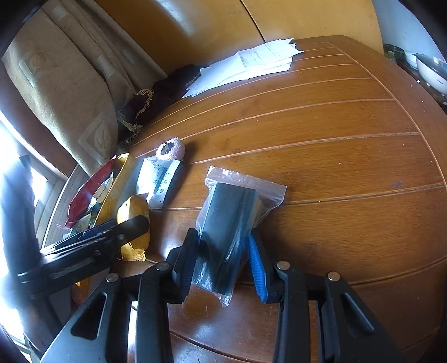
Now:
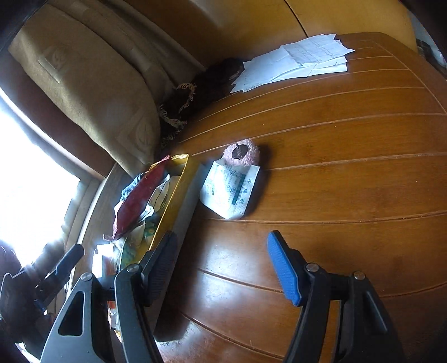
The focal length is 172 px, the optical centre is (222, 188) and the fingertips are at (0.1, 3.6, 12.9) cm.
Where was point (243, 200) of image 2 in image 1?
[162, 190]
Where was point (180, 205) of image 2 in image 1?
[118, 197]
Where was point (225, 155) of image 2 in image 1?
[157, 153]
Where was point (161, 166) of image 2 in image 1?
[108, 164]
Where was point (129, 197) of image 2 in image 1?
[79, 192]
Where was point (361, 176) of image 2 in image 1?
[272, 162]
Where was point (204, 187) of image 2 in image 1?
[138, 181]
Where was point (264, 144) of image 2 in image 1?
[192, 141]
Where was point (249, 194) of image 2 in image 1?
[168, 185]
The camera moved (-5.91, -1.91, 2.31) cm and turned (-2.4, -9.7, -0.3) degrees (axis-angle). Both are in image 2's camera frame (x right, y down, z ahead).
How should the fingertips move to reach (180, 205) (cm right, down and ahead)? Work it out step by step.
Match in image 1: (118, 197)
Lens distortion: too large to triangulate
Depth by eye ≈ 21.8 cm
Right of the camera ≈ -5.5 cm
Down from the camera ≈ 2.3 cm
From the fingertips = (right, down, depth) - fingertips = (-5.5, 2.3, 21.8) - (0.1, 3.6, 12.9) = (-5.6, -1.3, 8.9) cm
If I closed now, would that point be between the fingertips? no
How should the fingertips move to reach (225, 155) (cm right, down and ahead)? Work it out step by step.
Match in image 1: (157, 153)
Lens distortion: too large to triangulate
Depth by eye ≈ 22.0 cm
Right of the camera = (x - centre x) · depth / focal length = (225 - 222) · 22.0 / 172 = 0.4 cm
Down from the camera = (y - centre y) · depth / focal length = (155 - 188) · 22.0 / 172 = -4.2 cm
From the fingertips = (right, down, depth) - fingertips = (0.4, -4.2, 22.0) - (0.1, 3.6, 12.9) = (0.3, -7.8, 9.1) cm
If I closed now, would that point be between the fingertips? no
